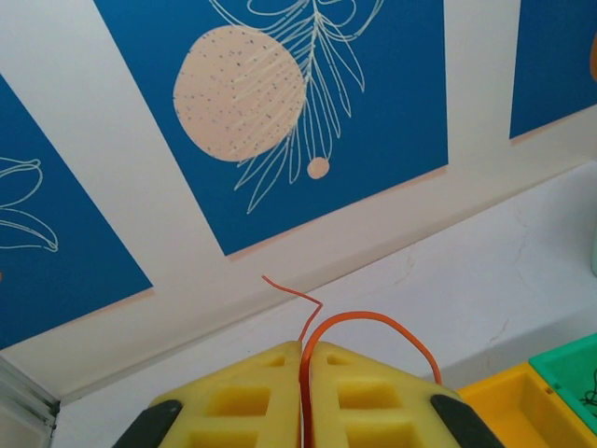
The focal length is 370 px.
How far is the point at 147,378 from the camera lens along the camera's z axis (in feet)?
2.002

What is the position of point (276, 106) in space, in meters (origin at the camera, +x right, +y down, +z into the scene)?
(-0.031, -0.159, 0.502)

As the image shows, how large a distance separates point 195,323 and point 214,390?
24.72 inches

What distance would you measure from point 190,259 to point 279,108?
10.67 inches

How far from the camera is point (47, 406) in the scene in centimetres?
62.7

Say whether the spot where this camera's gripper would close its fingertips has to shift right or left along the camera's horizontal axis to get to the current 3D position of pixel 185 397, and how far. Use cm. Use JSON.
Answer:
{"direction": "left", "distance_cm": 2.2}

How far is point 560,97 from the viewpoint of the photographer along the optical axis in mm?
640

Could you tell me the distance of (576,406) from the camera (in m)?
0.349

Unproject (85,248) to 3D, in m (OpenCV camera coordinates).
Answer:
(-0.307, 0.036, 0.524)

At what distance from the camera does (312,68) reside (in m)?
0.490

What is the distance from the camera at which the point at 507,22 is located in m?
0.537

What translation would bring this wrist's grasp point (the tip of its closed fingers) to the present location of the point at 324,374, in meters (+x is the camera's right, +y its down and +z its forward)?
(0.003, -0.005, -0.021)

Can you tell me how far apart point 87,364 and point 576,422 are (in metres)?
0.692

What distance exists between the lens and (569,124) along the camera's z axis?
2.231 ft

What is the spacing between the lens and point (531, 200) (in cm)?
69.8

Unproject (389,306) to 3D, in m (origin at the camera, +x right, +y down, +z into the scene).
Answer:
(0.147, 0.135, 0.595)

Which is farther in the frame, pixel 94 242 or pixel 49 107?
pixel 94 242

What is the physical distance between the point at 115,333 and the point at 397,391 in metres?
0.657

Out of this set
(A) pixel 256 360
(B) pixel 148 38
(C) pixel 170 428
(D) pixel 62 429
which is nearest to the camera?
(C) pixel 170 428

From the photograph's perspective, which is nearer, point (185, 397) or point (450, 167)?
point (185, 397)

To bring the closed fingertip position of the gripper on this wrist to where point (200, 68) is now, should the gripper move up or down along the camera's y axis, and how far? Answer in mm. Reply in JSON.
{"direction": "up", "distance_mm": 225}

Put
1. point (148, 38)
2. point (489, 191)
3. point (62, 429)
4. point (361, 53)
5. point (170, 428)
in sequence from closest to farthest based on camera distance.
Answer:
point (170, 428) → point (148, 38) → point (361, 53) → point (62, 429) → point (489, 191)

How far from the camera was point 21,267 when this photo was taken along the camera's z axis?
1.672ft

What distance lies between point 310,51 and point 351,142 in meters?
0.147

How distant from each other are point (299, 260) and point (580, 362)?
16.05 inches

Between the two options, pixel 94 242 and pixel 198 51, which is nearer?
pixel 198 51

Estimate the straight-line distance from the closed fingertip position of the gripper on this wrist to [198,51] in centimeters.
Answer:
43.9
